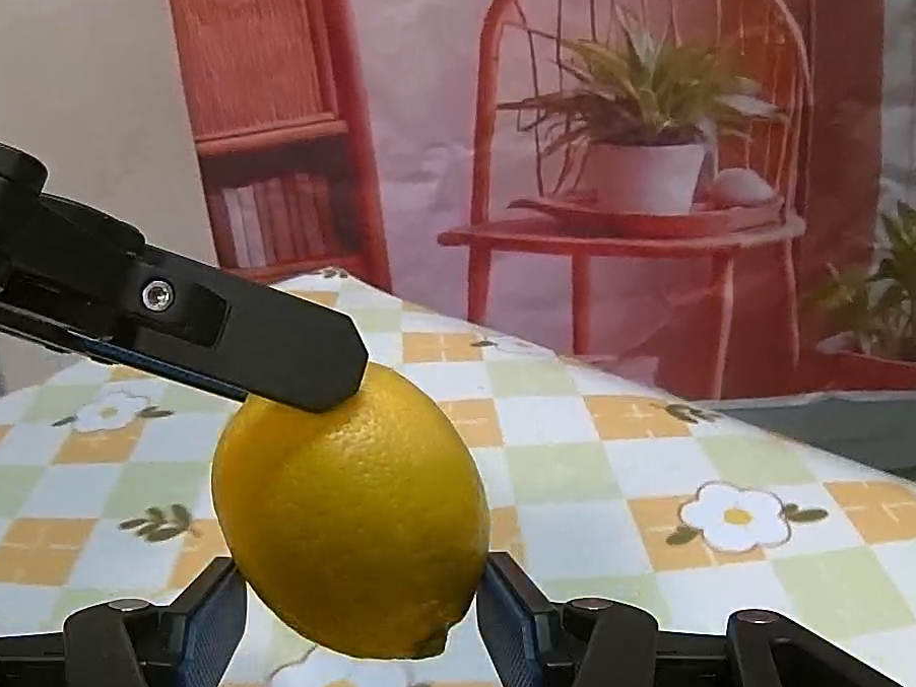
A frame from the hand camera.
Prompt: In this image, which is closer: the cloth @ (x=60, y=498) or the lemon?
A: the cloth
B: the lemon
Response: B

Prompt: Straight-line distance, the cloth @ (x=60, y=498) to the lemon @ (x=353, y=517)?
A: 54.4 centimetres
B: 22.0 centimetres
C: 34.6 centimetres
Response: C

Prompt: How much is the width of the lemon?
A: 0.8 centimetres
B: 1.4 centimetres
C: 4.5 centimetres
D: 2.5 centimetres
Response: C

